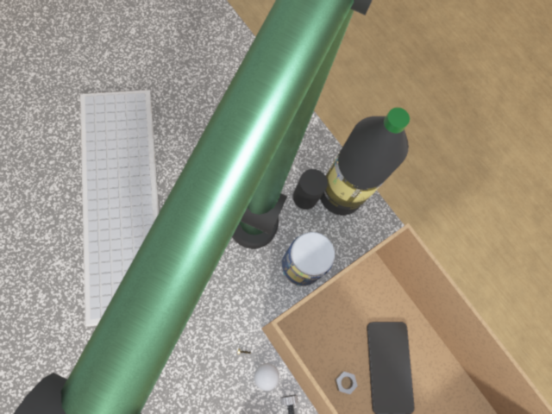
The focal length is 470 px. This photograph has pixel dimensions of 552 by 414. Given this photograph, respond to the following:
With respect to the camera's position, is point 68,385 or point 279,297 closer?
point 68,385

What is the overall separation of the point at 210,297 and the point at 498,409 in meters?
0.530

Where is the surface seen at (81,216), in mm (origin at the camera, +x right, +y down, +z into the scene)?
(-348, 16, 844)

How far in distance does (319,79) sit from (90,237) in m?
0.540

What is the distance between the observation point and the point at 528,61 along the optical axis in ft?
7.008

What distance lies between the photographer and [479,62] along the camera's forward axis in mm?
2104

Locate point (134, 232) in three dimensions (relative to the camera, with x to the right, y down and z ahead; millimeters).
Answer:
(-249, 45, 828)

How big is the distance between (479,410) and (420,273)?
0.273 metres

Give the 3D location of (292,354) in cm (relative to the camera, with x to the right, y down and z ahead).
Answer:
(2.3, 20.3, 65.0)

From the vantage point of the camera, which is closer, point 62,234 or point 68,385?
point 68,385

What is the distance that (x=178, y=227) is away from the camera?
301 millimetres

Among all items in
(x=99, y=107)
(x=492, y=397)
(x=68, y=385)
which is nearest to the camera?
(x=68, y=385)

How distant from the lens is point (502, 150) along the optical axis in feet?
6.506

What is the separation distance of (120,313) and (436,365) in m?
0.693

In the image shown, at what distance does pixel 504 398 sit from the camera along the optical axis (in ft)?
2.505

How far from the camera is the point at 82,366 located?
0.959 feet

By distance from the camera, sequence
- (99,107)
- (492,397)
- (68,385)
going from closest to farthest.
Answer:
(68,385), (492,397), (99,107)

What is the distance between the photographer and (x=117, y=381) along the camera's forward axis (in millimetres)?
286

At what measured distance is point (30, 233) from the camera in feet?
2.706

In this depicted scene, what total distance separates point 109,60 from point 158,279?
77.2cm

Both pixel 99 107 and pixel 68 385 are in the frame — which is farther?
pixel 99 107

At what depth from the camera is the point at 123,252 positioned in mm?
816

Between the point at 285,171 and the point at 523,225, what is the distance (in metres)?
1.611
